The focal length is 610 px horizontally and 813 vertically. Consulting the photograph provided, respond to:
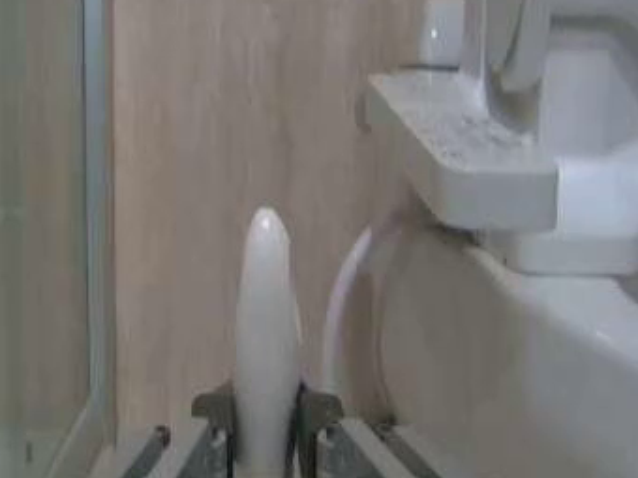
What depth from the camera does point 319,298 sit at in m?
0.84

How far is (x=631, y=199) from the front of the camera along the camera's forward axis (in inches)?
19.28

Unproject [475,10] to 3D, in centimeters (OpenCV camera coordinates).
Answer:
(14.0, -15.6, 57.4)

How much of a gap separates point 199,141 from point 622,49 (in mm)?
497

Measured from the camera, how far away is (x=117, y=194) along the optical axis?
0.80 m

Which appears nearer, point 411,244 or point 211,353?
point 411,244

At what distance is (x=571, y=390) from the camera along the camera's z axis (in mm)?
380

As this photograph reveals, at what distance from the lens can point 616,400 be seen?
1.148 ft

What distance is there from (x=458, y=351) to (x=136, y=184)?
0.48m

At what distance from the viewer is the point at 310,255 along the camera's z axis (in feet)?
2.73

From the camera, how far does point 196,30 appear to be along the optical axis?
2.606ft

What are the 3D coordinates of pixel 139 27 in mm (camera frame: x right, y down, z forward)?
(-240, -212, 787)

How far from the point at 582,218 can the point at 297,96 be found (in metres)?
0.43

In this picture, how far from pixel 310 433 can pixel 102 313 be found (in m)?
0.67

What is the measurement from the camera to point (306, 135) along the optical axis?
820 millimetres

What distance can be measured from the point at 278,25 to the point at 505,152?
1.644ft

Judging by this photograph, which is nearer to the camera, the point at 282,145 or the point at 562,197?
the point at 562,197

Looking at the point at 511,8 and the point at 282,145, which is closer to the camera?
the point at 511,8

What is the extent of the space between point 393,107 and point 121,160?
456 millimetres

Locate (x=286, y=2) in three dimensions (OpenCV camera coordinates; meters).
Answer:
(-0.046, -0.234, 0.804)

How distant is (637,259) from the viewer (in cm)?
47.4

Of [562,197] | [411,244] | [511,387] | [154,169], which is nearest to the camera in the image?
[511,387]

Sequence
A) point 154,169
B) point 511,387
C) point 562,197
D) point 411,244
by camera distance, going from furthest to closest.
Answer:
point 154,169
point 411,244
point 562,197
point 511,387
